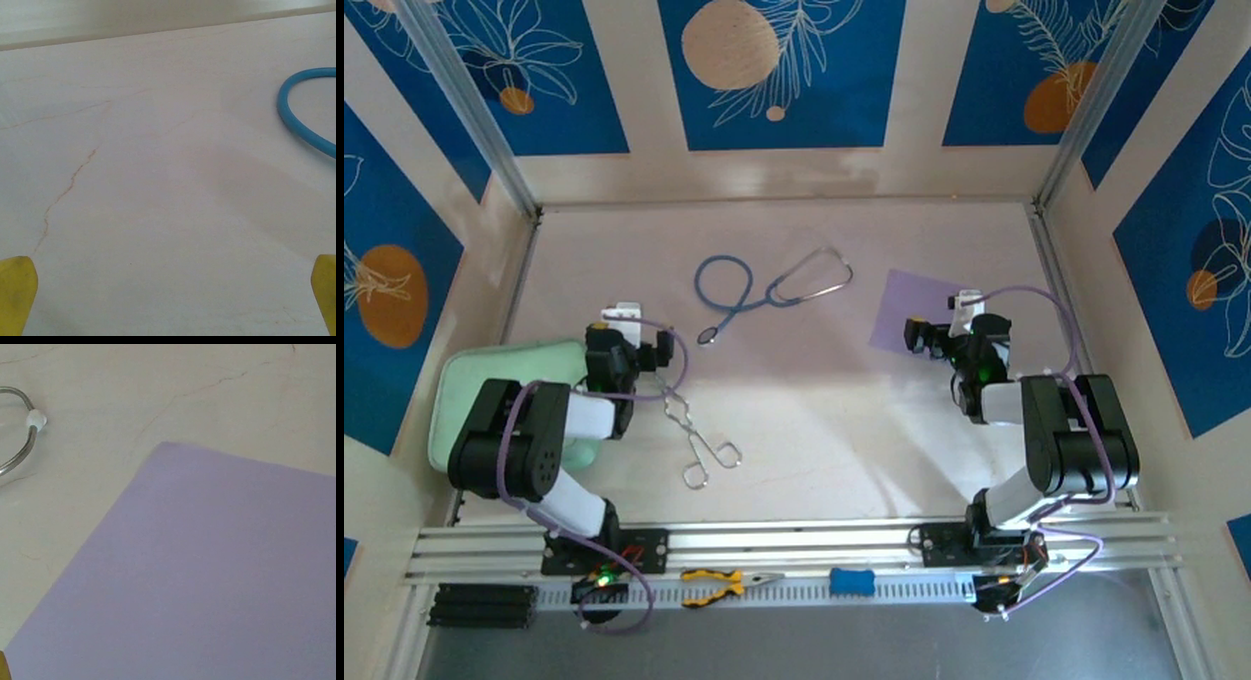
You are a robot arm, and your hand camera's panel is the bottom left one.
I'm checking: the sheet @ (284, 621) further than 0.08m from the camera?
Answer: yes
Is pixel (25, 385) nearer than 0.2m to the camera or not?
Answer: no
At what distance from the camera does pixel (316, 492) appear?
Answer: 0.206m
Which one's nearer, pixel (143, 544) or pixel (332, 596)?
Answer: pixel (332, 596)
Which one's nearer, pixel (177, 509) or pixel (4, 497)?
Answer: pixel (177, 509)
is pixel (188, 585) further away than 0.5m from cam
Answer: no
